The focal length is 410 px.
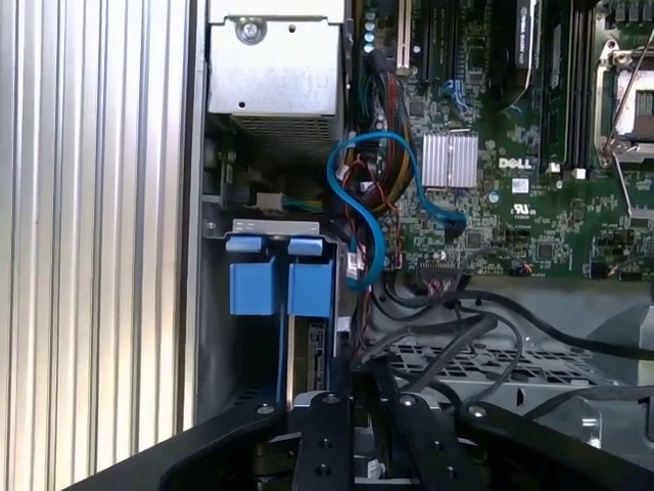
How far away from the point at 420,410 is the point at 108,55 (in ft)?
1.34

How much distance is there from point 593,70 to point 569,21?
4.2 centimetres

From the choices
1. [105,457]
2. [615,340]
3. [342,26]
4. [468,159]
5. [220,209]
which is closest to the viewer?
[342,26]

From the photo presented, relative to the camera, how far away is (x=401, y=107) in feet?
0.87

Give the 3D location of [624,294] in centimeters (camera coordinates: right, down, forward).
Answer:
(25.3, 3.6, 33.8)

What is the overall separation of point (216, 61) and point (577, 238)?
1.004ft

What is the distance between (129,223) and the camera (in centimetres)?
36.5

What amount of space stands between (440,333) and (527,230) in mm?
111

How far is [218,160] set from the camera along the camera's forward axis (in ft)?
0.72

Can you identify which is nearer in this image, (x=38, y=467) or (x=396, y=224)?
(x=396, y=224)

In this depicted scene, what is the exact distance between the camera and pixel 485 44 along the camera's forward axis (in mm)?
328

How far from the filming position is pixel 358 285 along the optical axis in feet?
0.84

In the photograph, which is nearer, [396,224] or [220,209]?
[220,209]

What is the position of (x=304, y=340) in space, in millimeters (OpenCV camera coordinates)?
(-11, 46, 209)

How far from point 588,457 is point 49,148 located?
0.44 metres

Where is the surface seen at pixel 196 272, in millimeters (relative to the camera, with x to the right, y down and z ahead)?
(-62, 10, 194)

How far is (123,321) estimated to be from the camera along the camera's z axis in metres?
0.36

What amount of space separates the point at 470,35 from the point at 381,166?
0.13m

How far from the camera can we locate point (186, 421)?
0.639ft

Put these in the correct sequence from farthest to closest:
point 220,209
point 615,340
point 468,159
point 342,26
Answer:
point 468,159 → point 615,340 → point 220,209 → point 342,26

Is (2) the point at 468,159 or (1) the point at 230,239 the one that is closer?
(1) the point at 230,239

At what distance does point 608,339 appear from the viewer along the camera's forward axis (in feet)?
0.90

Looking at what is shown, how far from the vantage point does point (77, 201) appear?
14.40 inches
